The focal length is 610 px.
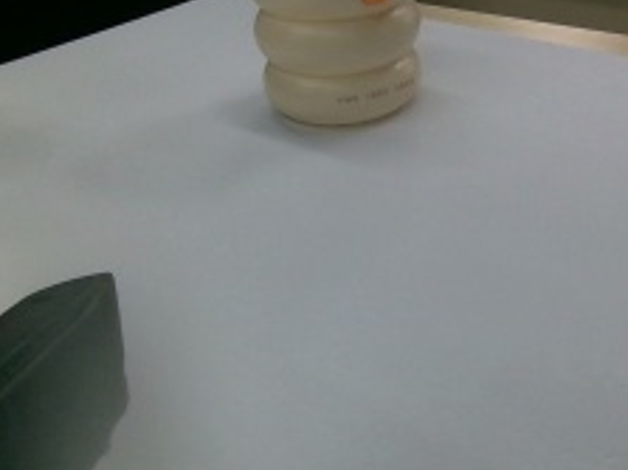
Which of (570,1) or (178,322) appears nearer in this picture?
(178,322)

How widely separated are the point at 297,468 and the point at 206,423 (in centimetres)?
3.8

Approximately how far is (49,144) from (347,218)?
0.728 feet

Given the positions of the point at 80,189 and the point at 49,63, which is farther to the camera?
the point at 49,63

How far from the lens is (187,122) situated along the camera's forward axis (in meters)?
0.412

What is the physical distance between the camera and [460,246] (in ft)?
0.886

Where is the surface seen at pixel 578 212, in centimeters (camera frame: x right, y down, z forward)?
(12.4, -1.1, 27.8)

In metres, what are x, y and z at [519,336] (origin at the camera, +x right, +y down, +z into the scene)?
(0.076, 0.038, 0.221)

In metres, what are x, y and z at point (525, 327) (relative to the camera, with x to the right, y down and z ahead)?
(0.079, 0.035, 0.224)

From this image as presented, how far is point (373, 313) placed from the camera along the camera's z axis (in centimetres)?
24.2

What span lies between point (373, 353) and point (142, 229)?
0.479 ft

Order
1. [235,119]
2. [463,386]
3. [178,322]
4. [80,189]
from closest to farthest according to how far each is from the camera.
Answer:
[463,386] < [178,322] < [80,189] < [235,119]

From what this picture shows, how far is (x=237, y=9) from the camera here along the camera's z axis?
24.39 inches

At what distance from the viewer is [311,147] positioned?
1.196 feet

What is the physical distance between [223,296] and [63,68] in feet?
1.184

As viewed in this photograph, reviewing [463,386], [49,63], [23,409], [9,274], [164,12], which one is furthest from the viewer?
[164,12]

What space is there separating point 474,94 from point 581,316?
213mm

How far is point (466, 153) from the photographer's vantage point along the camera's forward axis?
33.7 centimetres

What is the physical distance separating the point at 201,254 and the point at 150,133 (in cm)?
14.6

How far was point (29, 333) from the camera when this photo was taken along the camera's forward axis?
0.240 ft

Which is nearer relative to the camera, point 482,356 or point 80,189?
point 482,356

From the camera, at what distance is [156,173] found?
361mm

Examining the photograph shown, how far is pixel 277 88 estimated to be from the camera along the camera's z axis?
0.387 m
